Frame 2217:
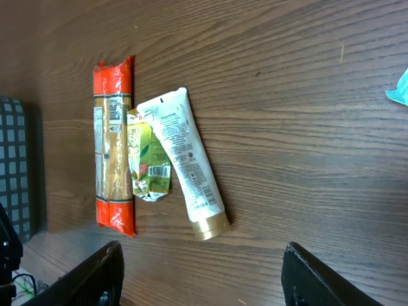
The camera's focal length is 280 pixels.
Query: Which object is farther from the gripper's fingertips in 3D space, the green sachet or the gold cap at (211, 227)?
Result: green sachet
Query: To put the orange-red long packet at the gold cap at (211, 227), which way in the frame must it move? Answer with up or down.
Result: down
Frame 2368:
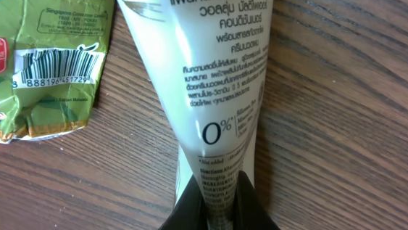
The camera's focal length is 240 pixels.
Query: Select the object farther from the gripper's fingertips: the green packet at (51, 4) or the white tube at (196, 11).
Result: green packet
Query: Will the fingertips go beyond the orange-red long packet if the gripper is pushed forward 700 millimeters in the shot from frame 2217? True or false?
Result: true
